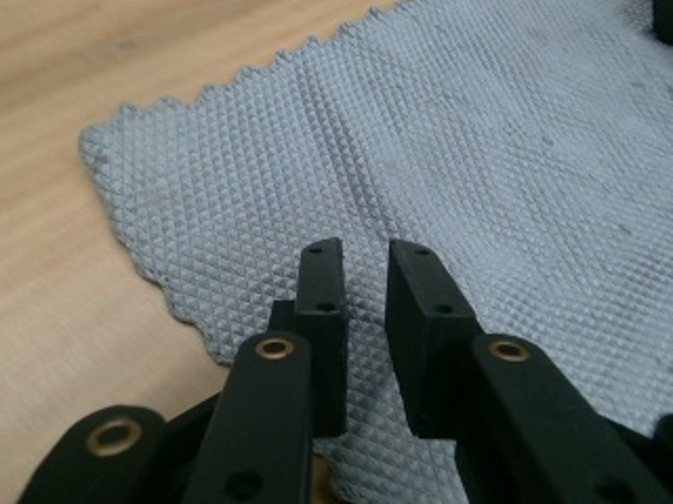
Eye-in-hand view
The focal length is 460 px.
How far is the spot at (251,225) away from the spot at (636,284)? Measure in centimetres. Estimated: 9.6 centimetres.
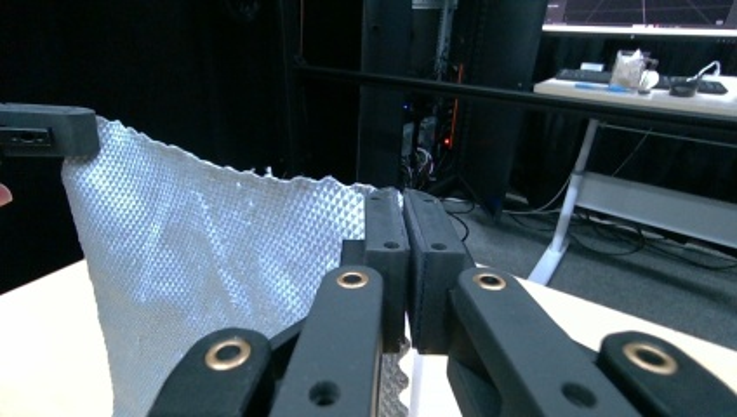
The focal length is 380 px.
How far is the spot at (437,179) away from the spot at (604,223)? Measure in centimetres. Estimated: 82.2 centimetres.
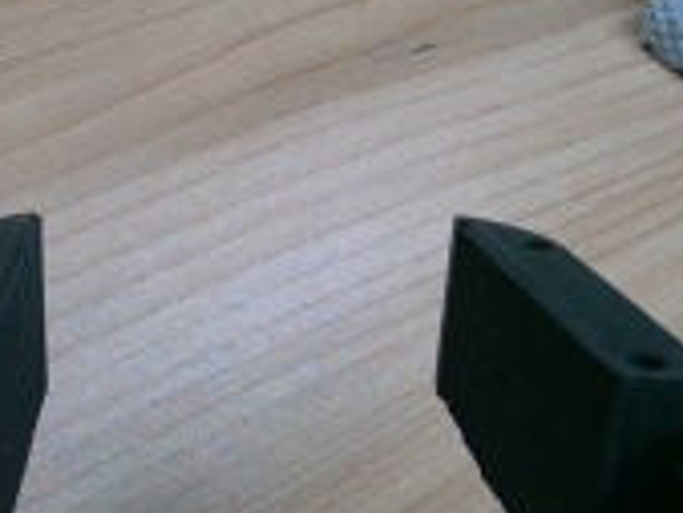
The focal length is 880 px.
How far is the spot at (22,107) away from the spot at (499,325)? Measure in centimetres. Estimated: 11.4 centimetres.
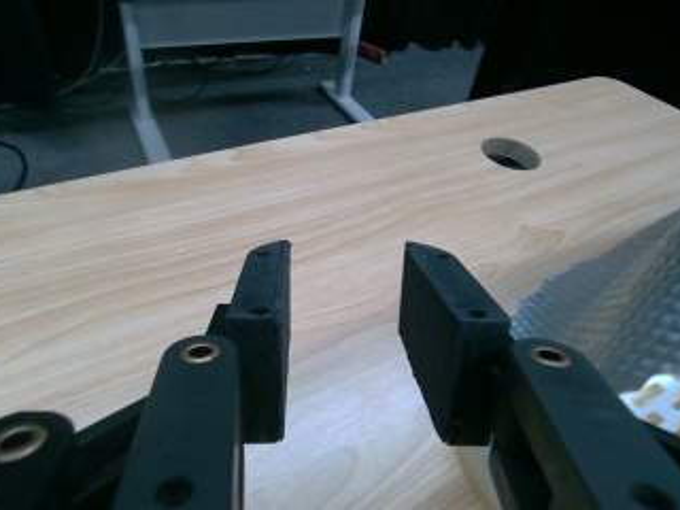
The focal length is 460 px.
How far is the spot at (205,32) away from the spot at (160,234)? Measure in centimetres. Estimated: 136.8 centimetres.
